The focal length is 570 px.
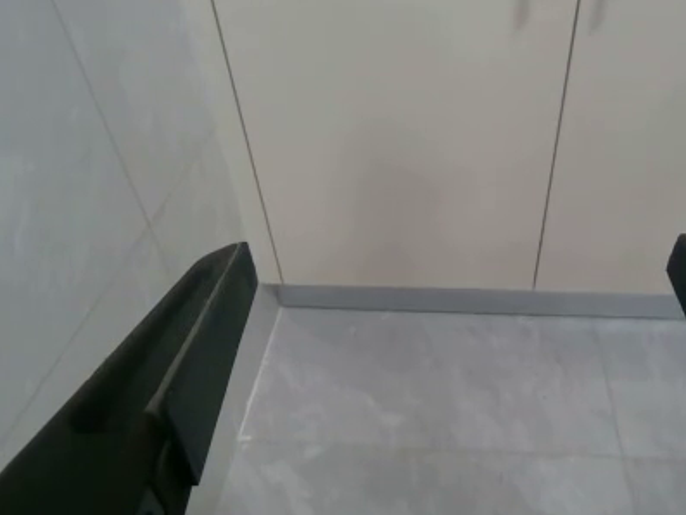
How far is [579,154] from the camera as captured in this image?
67.7 cm

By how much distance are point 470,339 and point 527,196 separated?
290mm

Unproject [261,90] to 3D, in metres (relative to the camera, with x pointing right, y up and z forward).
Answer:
(-0.094, 0.198, 0.699)

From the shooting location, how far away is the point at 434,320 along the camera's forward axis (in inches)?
37.70

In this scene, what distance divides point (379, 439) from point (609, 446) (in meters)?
0.328

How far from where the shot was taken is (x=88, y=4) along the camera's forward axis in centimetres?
52.3

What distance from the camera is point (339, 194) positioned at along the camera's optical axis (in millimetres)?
777

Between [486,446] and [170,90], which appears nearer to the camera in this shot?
[170,90]

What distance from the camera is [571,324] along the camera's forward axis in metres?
0.923

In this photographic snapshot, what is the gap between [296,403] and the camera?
85.7 centimetres

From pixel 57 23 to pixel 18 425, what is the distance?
31.6 centimetres

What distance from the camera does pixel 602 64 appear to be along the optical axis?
0.600 meters

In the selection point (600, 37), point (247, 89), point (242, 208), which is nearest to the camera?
point (600, 37)

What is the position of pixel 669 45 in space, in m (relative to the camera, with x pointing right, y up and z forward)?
(0.353, 0.231, 0.574)

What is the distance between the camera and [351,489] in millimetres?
745

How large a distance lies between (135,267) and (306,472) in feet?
1.200

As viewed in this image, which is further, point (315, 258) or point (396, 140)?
point (315, 258)

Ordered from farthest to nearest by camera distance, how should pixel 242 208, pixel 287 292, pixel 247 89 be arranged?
pixel 287 292 → pixel 242 208 → pixel 247 89

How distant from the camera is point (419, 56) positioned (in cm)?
63.3

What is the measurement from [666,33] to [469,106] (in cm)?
22.4

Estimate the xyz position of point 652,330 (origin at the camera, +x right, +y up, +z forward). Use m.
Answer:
(0.525, -0.124, 0.890)

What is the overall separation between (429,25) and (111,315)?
43.7 centimetres

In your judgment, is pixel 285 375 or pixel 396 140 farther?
pixel 285 375
